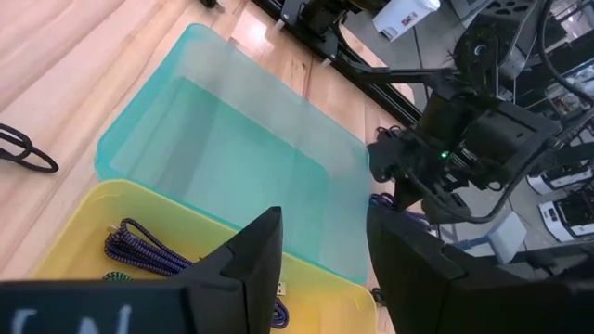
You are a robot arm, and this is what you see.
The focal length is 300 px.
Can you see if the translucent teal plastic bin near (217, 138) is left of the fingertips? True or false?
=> true
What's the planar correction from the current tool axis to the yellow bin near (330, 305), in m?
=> You'd move 0.022 m right and 0.186 m down.
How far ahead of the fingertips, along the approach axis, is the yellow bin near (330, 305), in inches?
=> 5.9 in ahead.
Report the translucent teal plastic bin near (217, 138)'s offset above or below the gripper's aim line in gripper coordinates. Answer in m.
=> Move 0.026 m down.
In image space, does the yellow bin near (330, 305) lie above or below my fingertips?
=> The yellow bin near (330, 305) appears below the fingertips in the 2D image.
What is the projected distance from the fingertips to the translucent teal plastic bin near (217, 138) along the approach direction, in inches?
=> Looks like 9.0 in.
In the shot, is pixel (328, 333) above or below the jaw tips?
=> In the shot, pixel (328, 333) is below the jaw tips.
